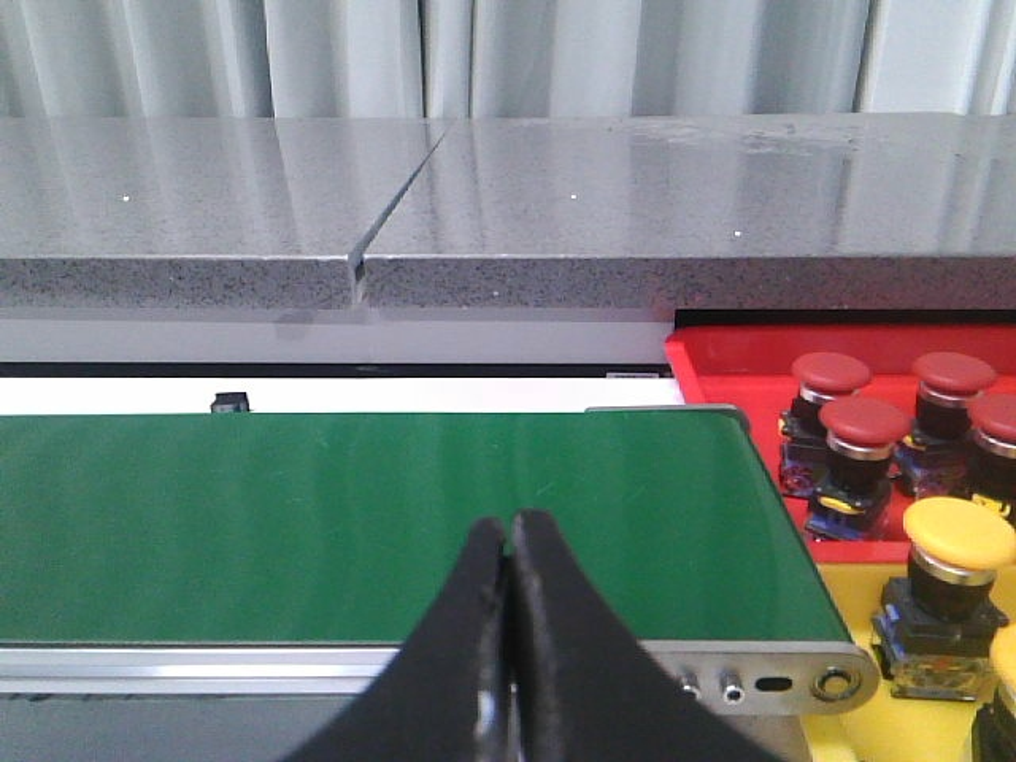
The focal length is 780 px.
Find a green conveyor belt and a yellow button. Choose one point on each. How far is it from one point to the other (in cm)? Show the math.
Green conveyor belt: pixel (245, 527), depth ≈ 30.9 cm
Yellow button: pixel (1004, 646), depth ≈ 23.9 cm
Difference in the image plane ≈ 25.4 cm
Depth difference = 30.9 − 23.9 = 7.0 cm
Straight-line distance = √(difference in the image plane² + depth difference²) = √(25.4² + 7.0²) = 26.3 cm
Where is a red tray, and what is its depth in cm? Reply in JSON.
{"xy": [724, 364], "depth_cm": 55.7}
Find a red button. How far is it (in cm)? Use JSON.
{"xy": [865, 421], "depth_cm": 35.5}
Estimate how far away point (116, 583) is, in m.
0.283
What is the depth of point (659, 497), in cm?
32.1
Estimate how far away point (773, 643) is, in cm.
25.0
